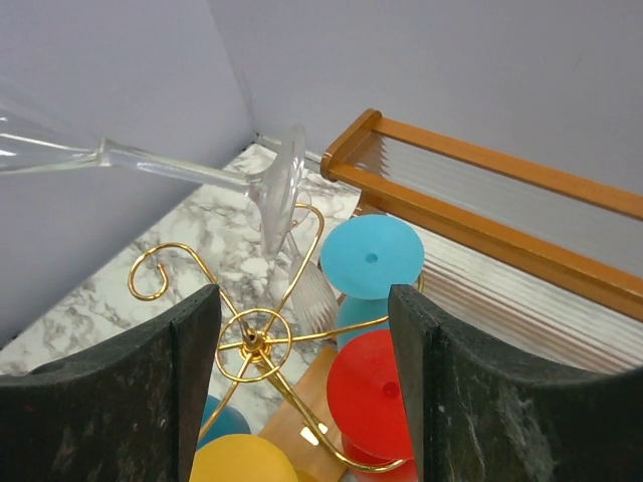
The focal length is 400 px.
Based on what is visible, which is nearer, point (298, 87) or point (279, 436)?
point (279, 436)

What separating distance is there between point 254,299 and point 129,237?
362 millimetres

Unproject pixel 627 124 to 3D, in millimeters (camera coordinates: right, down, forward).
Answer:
(336, -131, 432)

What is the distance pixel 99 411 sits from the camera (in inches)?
2.59

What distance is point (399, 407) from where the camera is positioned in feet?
0.740

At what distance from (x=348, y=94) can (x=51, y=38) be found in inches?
18.62

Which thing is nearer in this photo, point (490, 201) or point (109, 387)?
point (109, 387)

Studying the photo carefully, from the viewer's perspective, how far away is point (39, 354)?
686 millimetres

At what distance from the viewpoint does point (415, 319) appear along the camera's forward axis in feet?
0.363

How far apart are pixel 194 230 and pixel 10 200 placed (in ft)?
1.001

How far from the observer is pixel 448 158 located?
417 millimetres

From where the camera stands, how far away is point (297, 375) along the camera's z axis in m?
0.594

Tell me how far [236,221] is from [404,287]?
2.302ft

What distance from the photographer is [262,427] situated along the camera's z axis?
1.825 ft

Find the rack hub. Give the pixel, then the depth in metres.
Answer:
[253,341], 0.281 metres

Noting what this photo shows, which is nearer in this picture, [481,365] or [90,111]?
[481,365]

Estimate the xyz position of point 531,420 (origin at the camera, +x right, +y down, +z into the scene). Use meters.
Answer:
(0.029, 0.024, 0.054)

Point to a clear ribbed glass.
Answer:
[325,293]

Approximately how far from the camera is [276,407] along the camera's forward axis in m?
0.569
